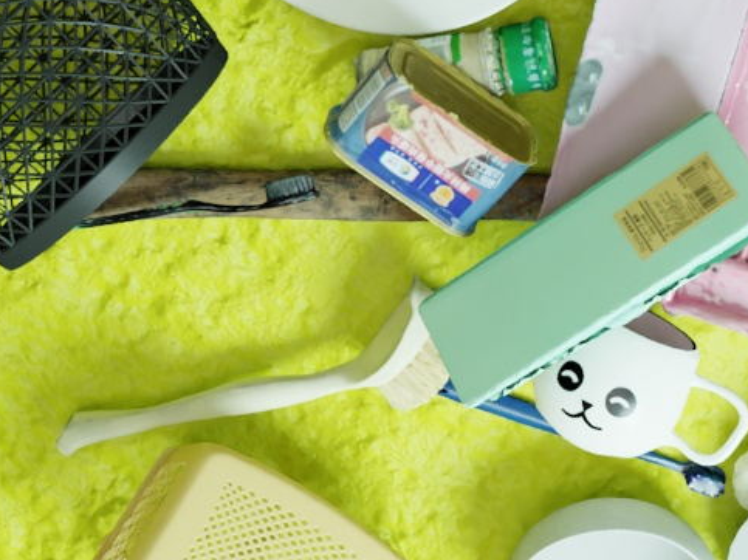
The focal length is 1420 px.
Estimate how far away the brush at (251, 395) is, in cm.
84.3
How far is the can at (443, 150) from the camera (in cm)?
74.6
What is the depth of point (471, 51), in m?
0.758
